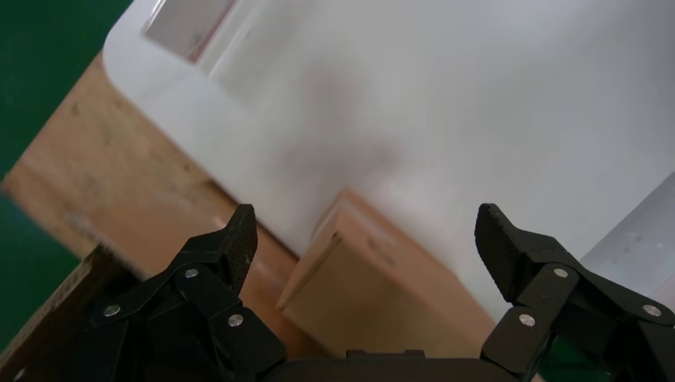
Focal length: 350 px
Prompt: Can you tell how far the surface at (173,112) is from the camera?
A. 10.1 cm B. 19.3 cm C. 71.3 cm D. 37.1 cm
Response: D

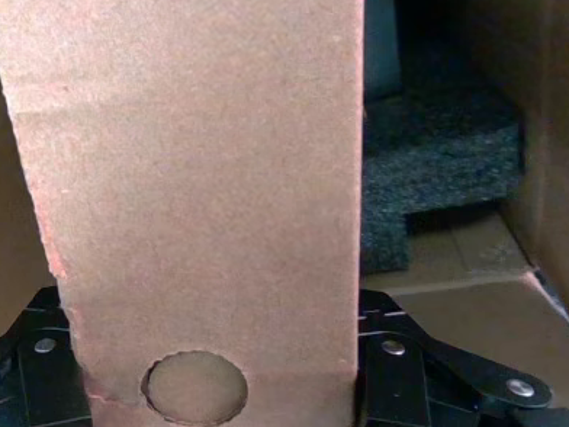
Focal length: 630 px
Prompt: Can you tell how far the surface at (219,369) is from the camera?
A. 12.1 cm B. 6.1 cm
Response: A

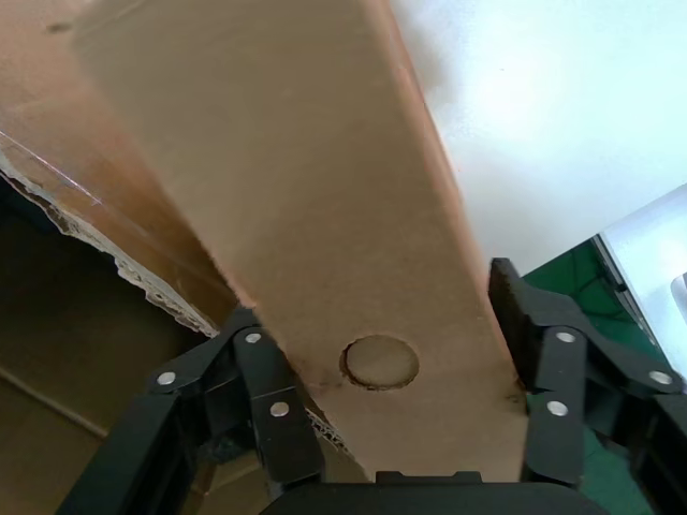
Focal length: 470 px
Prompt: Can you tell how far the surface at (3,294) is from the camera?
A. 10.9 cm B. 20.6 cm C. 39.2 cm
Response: C

